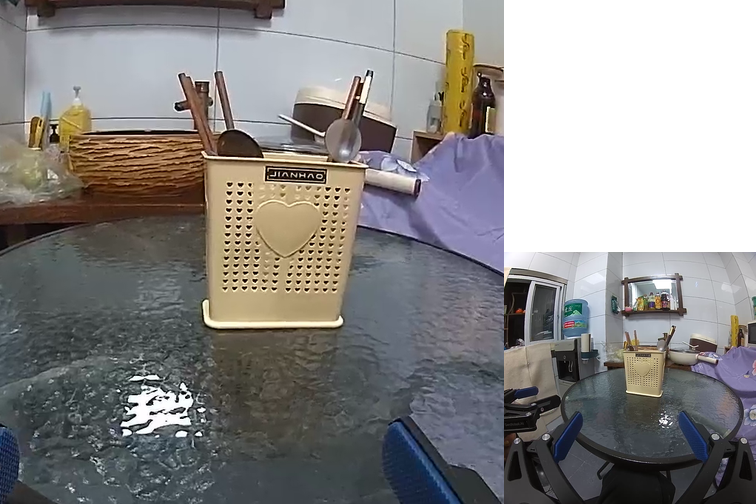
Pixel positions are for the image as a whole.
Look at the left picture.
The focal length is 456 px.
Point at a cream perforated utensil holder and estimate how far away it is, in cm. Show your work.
Pixel: (281, 240)
Edge pixels: (207, 240), (353, 242)
Size in pixels = √((353 − 207)² + (242 − 240)²) = 146 px
Actual size ≈ 13.1 cm
Distance from the camera = focal length × actual size / size in pixels = 456 × 13.1 / 146 = 40.9 cm
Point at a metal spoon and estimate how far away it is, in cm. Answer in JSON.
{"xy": [344, 140], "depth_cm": 38.9}
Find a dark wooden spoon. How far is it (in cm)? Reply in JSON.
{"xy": [238, 141], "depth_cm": 36.9}
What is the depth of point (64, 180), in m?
0.989
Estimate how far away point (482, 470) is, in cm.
23.6
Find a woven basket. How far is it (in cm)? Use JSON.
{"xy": [130, 162], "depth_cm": 94.5}
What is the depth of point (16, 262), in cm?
58.5
